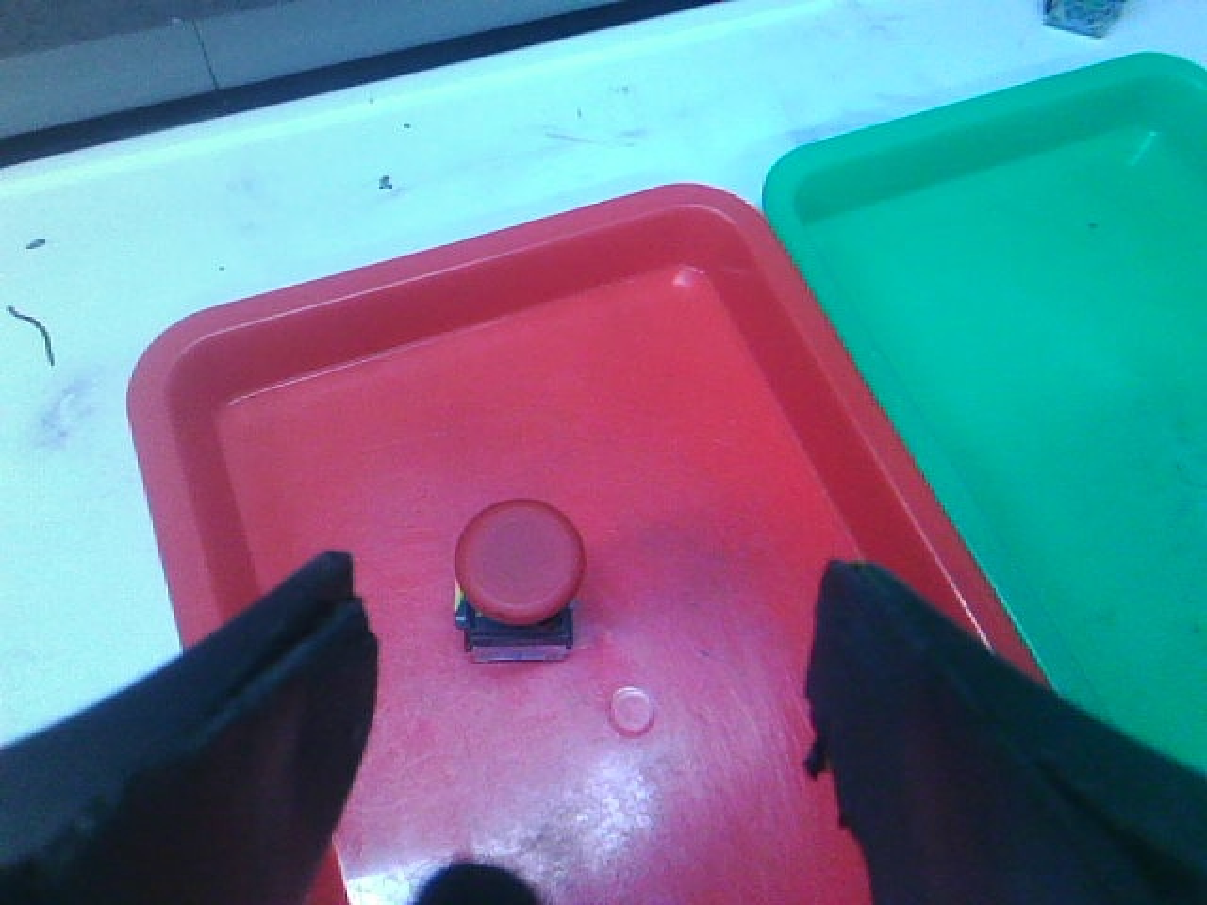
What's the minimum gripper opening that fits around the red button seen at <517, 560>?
3.7 centimeters.

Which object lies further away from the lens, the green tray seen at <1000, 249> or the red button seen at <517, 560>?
The green tray.

